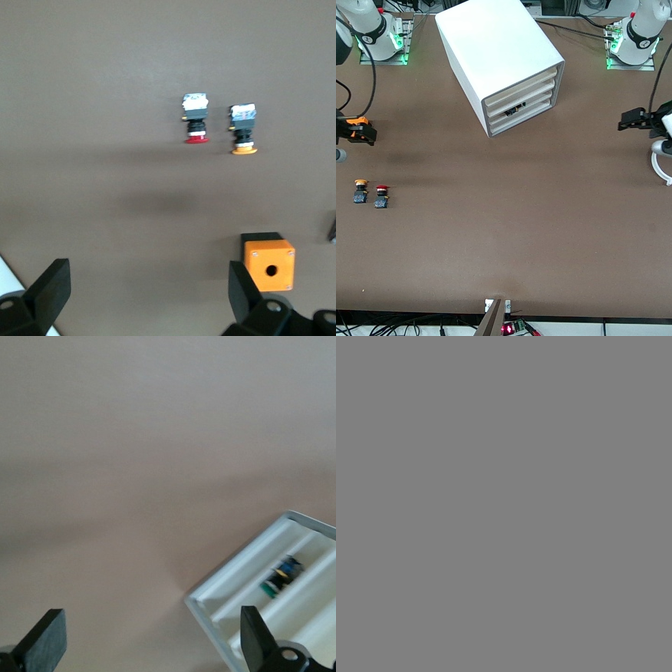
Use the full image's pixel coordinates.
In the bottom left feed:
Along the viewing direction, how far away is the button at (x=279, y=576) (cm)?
I'd estimate 51.2 cm.
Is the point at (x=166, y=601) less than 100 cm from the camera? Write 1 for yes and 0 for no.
1
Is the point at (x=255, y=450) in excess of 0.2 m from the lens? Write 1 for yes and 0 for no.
1
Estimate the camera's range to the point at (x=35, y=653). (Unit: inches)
It's 4.7 in away.
